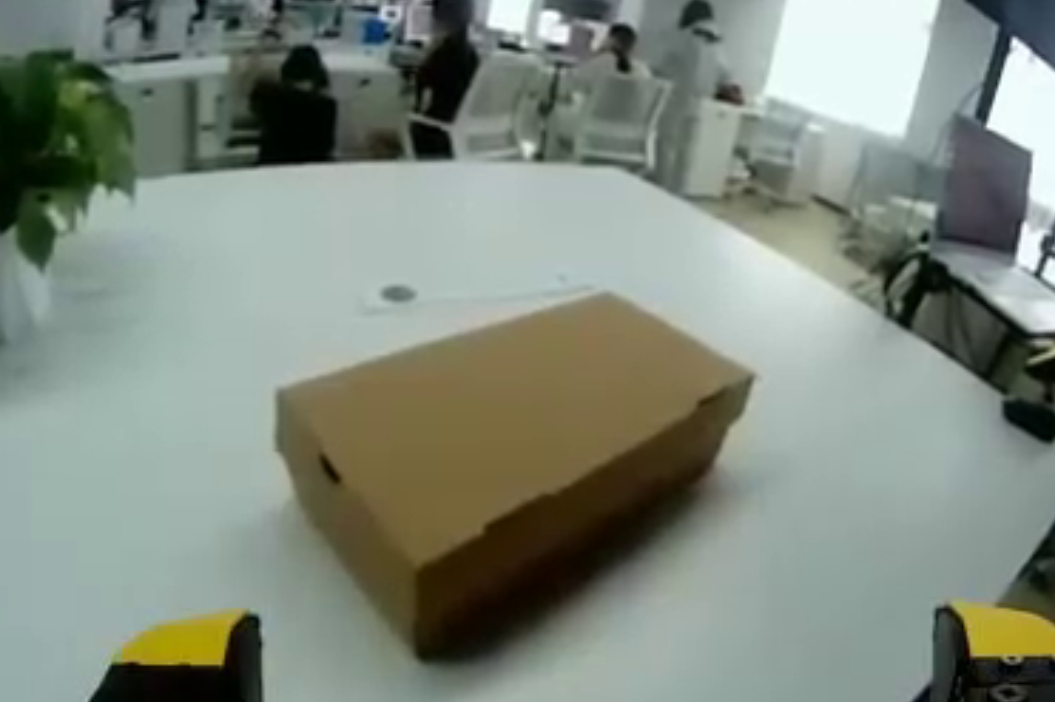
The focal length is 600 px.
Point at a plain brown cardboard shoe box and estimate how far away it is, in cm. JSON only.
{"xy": [459, 464], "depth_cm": 30.2}
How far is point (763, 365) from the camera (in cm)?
66.4
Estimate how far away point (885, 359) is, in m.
0.750
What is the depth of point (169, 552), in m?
0.293
